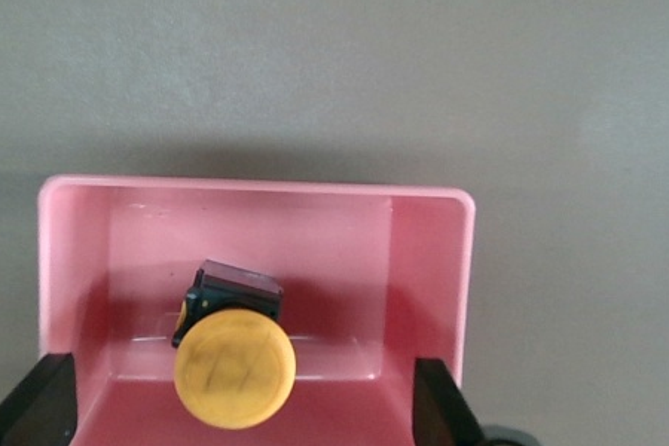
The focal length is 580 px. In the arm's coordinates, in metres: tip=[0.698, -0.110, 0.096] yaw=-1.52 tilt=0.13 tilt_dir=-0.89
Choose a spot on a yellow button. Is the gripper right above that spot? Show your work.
Yellow button: at (235, 362)
Going straight down, the gripper lands at: (247, 350)
Error right in the image ≈ -0.004 m
Error up in the image ≈ -0.004 m
Image right, in the arm's axes = (cos(yaw), sin(yaw)) = (cos(-1.52), sin(-1.52)) = (0.051, -0.999)
Image up, in the arm's axes = (-sin(yaw), cos(yaw)) = (0.999, 0.051)
Move = error right × image right + error up × image up = -0.004 × (0.051, -0.999) + (-0.004) × (0.999, 0.051) = (-0.004, 0.004) m
New position = tip + move = (0.698, -0.110) + (-0.004, 0.004) = (0.694, -0.106) m
Distance to move = √((-0.004)² + 0.004²) = 0.006 m
Lined up (within 0.02 m)? 0.006 < 0.02, so yes
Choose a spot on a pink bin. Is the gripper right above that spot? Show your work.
Pink bin: at (367, 260)
Going straight down, the gripper lands at: (247, 350)
Error right in the image ≈ 0.059 m
Error up in the image ≈ 0.010 m
Image right, in the arm's axes = (cos(yaw), sin(yaw)) = (cos(-1.52), sin(-1.52)) = (0.051, -0.999)
Image up, in the arm's axes = (-sin(yaw), cos(yaw)) = (0.999, 0.051)
Move = error right × image right + error up × image up = 0.059 × (0.051, -0.999) + 0.010 × (0.999, 0.051) = (0.013, -0.058) m
New position = tip + move = (0.698, -0.110) + (0.013, -0.058) = (0.711, -0.168) m
Distance to move = √(0.013² + (-0.058)²) = 0.059 m
Lined up (within 0.02 m)? 0.059 ≥ 0.02, so no
